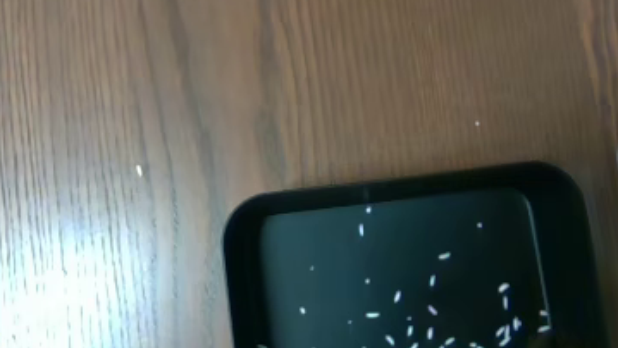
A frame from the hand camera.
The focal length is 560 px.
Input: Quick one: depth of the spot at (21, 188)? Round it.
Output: approximately 0.32 metres
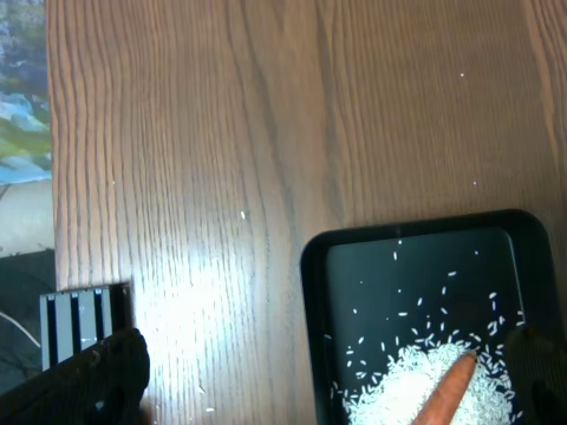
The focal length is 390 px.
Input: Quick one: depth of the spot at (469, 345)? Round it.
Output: approximately 0.30 metres
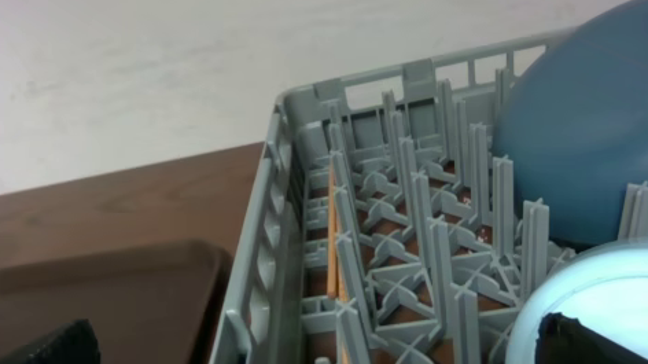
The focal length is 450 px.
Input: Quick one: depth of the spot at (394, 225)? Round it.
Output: approximately 0.39 metres
